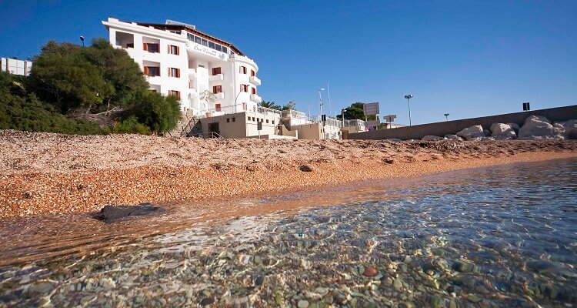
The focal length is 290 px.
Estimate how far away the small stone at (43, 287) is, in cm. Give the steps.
Edge pixels: (30, 287), (54, 287)
True span ≈ 23.6 cm
Span in pixels = 54 - 30 = 24 px
Distance from the camera = focal length · true span / span in pixels = 290 · 23.6 / 24 = 285.2 cm
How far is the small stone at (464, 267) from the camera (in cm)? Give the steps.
Edge pixels: (452, 264), (476, 270)
True span ≈ 24.8 cm
Span in pixels = √((476 - 452)² + (270 - 264)²) = 25 px
Distance from the camera = focal length · true span / span in pixels = 290 · 24.8 / 25 = 287.7 cm
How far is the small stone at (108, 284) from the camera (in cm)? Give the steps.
Edge pixels: (99, 283), (115, 283)
True span ≈ 16.3 cm
Span in pixels = 115 - 99 = 16 px
Distance from the camera = focal length · true span / span in pixels = 290 · 16.3 / 16 = 295.4 cm
